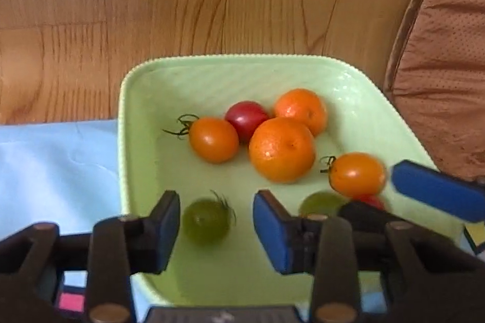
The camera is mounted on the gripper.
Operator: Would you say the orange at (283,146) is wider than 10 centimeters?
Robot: No
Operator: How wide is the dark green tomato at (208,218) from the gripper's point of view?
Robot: 2.8 centimeters
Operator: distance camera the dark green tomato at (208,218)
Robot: 19.4 centimeters
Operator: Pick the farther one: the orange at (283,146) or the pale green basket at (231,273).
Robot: The orange
